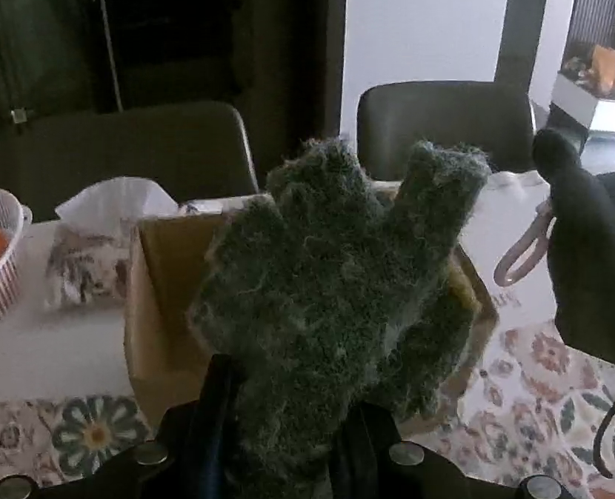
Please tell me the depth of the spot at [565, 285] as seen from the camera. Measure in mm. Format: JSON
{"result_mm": 123}
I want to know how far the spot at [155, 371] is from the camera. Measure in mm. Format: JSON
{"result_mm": 310}
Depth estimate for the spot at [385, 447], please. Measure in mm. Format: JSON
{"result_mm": 83}
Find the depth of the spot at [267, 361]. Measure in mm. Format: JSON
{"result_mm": 96}
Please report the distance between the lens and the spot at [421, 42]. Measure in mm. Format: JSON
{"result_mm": 1390}
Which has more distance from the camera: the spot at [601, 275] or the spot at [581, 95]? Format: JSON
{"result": "spot at [581, 95]"}
